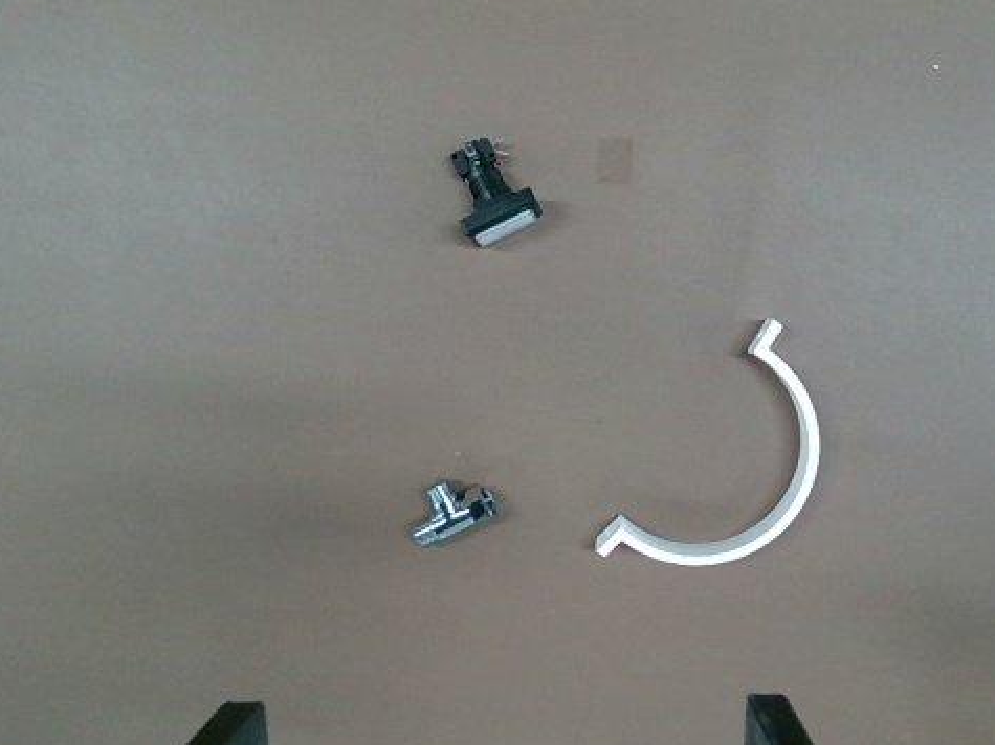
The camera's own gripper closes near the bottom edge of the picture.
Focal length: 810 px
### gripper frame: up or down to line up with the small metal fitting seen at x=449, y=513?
down

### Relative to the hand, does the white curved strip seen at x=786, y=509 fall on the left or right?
right

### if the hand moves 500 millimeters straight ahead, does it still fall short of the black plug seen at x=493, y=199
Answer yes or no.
no

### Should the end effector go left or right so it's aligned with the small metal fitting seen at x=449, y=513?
left

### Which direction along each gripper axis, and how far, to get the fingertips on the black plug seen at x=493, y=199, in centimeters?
left 3.4 centimeters, then up 16.5 centimeters, then forward 36.6 centimeters

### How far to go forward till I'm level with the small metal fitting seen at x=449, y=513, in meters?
0.383 meters

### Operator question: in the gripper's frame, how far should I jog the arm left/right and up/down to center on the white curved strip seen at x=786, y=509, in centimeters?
right 16.0 centimeters, then down 3.7 centimeters

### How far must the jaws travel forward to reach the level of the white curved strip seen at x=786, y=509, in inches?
14.9 inches

